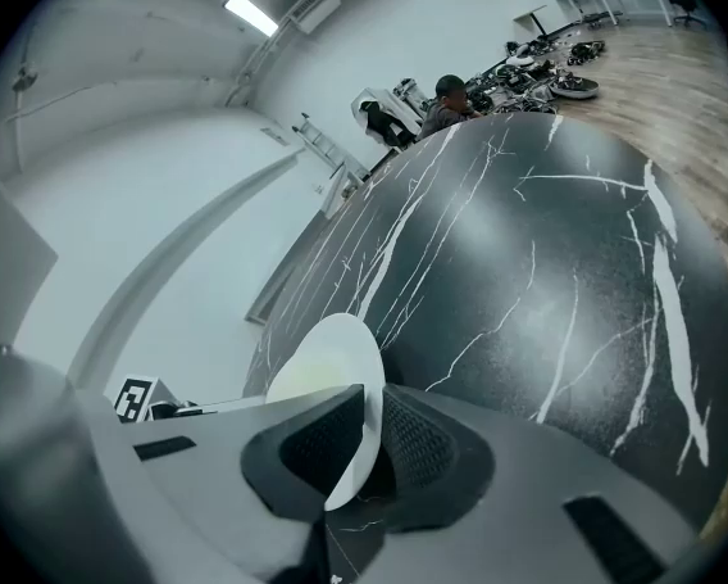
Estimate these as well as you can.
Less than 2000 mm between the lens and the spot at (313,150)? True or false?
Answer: false
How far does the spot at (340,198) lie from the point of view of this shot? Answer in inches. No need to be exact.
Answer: 37 in
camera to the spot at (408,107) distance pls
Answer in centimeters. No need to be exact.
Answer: 157 cm
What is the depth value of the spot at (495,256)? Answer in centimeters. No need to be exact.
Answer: 11 cm
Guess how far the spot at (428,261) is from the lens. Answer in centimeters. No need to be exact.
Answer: 15 cm
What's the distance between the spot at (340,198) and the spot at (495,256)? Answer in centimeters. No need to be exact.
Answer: 97 cm
